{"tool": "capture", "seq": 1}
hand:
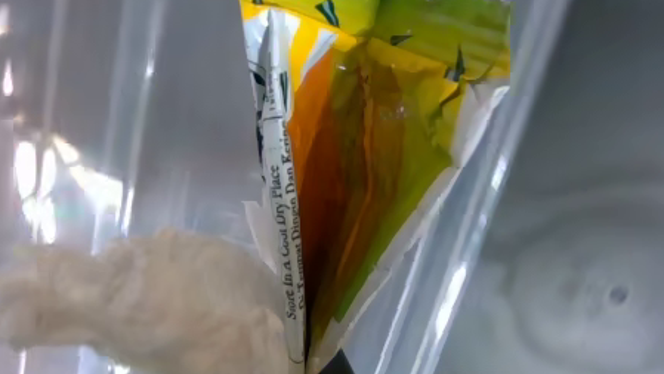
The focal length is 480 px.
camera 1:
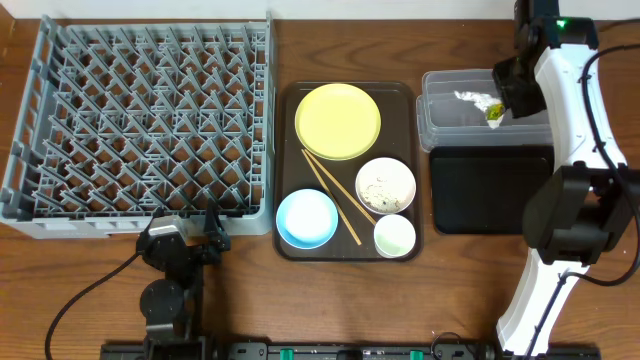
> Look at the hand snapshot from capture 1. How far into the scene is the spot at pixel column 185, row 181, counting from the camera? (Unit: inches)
Approximately 8.4 inches.
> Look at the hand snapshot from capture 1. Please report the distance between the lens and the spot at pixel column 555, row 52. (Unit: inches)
Approximately 7.9 inches.
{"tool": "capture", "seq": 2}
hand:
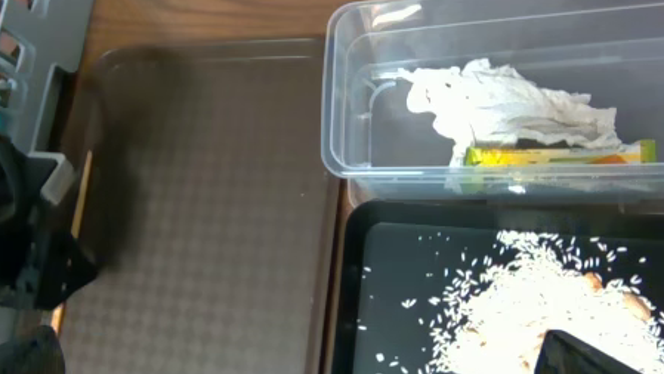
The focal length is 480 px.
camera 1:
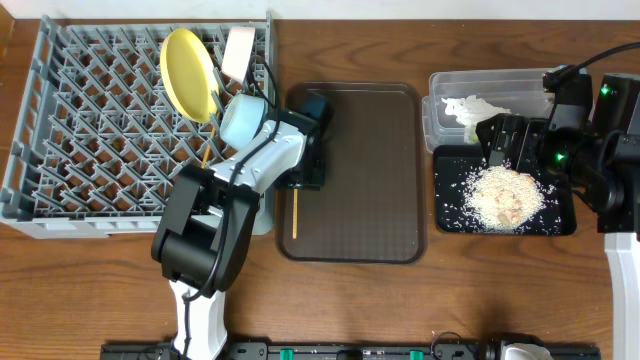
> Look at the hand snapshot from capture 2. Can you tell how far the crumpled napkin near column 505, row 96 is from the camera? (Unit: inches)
Approximately 15.3 inches.
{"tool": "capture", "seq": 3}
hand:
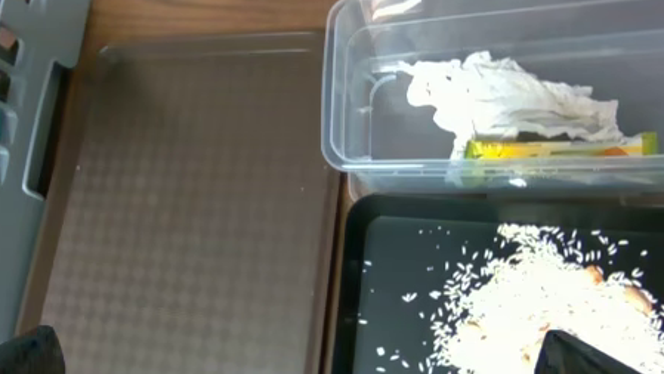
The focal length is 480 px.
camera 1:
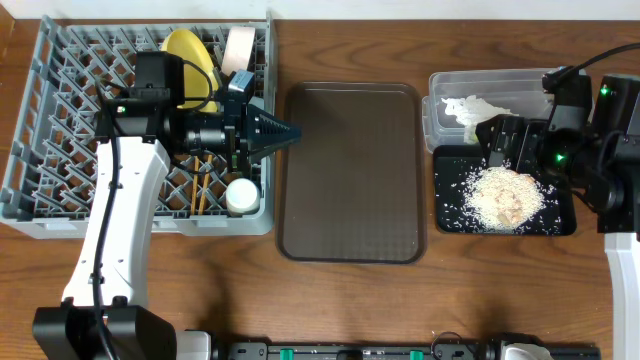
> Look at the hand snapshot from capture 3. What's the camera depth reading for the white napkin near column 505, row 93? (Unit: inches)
Approximately 15.2 inches.
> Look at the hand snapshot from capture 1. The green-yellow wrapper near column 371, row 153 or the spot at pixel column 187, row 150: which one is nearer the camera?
The green-yellow wrapper near column 371, row 153.
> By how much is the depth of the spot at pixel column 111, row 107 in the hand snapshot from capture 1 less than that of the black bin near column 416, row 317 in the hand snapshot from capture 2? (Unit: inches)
6.6 inches.
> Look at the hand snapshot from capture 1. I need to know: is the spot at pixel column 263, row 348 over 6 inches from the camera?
No.
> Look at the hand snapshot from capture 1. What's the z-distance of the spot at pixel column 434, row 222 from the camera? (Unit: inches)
Approximately 8.6 inches.
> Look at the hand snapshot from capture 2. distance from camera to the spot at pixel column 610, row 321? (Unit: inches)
Approximately 13.8 inches.
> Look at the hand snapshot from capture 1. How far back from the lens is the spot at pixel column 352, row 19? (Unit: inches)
Approximately 3.4 inches.
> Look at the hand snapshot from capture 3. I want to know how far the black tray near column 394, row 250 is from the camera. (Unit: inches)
Approximately 15.6 inches.
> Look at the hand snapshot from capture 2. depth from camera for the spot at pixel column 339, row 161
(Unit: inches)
Approximately 12.6 inches.
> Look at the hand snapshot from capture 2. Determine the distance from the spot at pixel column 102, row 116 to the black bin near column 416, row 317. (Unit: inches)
Approximately 14.7 inches.
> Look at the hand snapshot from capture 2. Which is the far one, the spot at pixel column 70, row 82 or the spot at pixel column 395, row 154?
The spot at pixel column 70, row 82.
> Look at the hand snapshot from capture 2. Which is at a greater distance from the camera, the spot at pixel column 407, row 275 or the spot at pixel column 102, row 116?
The spot at pixel column 102, row 116.
